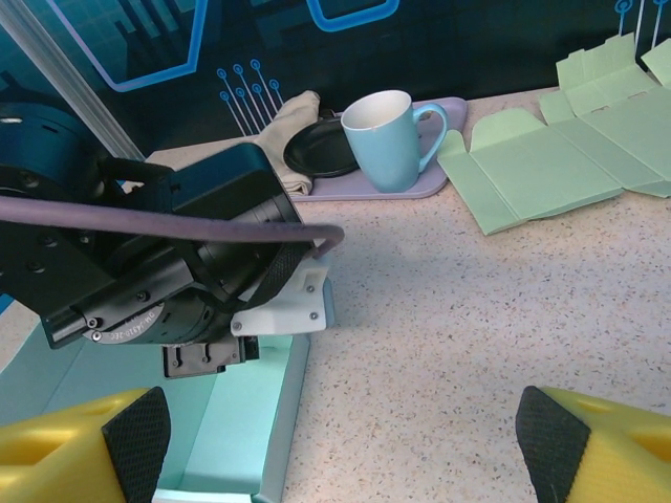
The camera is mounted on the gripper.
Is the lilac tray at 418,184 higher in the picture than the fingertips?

yes

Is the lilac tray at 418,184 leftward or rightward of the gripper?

right

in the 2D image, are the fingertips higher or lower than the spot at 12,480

higher

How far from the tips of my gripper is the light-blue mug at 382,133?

around 39.2 centimeters

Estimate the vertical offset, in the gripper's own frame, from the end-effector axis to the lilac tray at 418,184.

7.5 centimeters down

